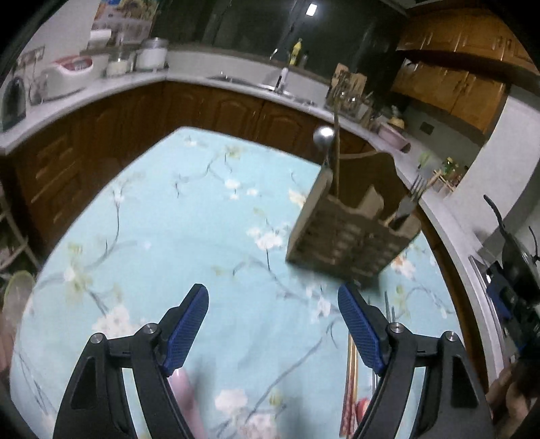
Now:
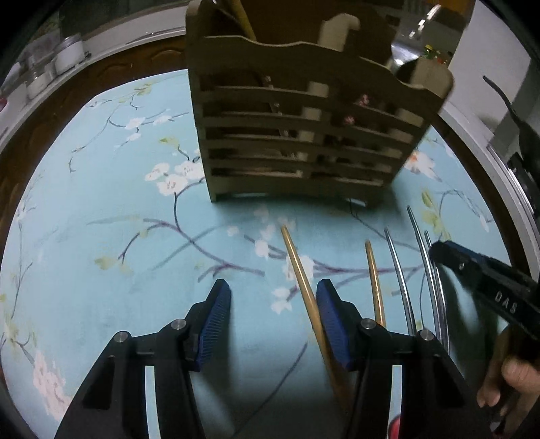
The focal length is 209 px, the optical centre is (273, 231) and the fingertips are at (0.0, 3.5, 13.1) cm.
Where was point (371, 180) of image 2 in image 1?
[367, 272]
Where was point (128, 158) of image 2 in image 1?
[230, 211]
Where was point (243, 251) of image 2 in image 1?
[300, 291]
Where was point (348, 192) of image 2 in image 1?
[353, 276]
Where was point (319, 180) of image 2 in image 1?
[342, 267]
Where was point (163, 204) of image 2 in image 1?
[258, 252]
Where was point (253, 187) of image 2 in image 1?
[310, 261]
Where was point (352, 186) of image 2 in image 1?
[356, 274]
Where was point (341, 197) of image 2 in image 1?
[350, 278]
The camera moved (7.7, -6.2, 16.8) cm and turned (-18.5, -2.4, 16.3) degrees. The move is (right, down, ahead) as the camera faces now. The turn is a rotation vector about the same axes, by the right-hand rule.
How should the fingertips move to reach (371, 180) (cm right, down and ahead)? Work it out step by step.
Match in image 1: (367, 272)
Lens distortion: too large to triangulate
Depth by eye: about 12.5 cm
Right of the camera: about 6.5 cm
Down from the camera: about -3.4 cm
Offset = (right, down, depth) - fingertips = (6.5, -3.4, 12.5) - (0.0, 3.5, 13.1) = (6.5, -6.9, -0.6) cm
Is that point where the fingertips would close? no
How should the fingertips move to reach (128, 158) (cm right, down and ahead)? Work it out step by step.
Match in image 1: (230, 211)
Lens distortion: too large to triangulate
Depth by eye: about 14.6 cm
Right of the camera: about -13.0 cm
Down from the camera: about -6.6 cm
Offset = (right, down, depth) - fingertips = (-13.0, -6.6, 14.6) - (0.0, 3.5, 13.1) = (-13.0, -10.1, 1.5) cm
Is that point where the fingertips would close? no
